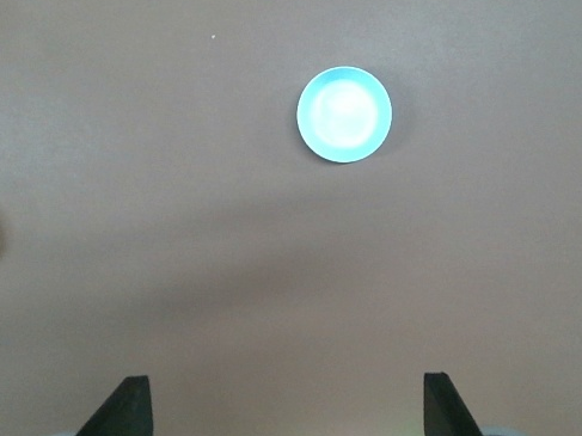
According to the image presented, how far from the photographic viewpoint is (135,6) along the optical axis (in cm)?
61.6

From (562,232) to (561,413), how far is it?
0.291m

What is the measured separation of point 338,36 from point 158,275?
0.426 metres

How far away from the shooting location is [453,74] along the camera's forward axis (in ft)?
1.948

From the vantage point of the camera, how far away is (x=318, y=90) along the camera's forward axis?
1.964ft

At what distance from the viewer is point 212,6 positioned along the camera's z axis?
0.606m

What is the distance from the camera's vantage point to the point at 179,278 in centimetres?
69.7

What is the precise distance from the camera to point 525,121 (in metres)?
0.597

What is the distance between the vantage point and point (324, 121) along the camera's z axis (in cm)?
61.9

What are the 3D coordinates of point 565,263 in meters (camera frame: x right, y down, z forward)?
(0.391, 0.065, 0.634)

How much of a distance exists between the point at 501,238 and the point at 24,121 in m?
0.691

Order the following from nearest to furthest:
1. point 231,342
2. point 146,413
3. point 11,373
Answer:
point 146,413, point 231,342, point 11,373

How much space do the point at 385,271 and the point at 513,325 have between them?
207 millimetres

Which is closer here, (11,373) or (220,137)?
(220,137)

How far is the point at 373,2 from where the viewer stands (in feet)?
1.919

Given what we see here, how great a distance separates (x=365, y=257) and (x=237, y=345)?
239mm

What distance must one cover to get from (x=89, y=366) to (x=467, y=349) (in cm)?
58.7

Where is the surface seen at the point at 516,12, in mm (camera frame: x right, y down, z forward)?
(289, -264, 569)

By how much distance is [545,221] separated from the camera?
24.55 inches

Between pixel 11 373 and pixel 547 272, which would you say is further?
pixel 11 373

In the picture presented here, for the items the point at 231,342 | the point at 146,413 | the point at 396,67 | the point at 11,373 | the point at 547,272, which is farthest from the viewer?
the point at 11,373

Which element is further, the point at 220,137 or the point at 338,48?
the point at 220,137

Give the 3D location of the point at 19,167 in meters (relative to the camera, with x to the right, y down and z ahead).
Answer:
(-0.389, -0.072, 0.683)
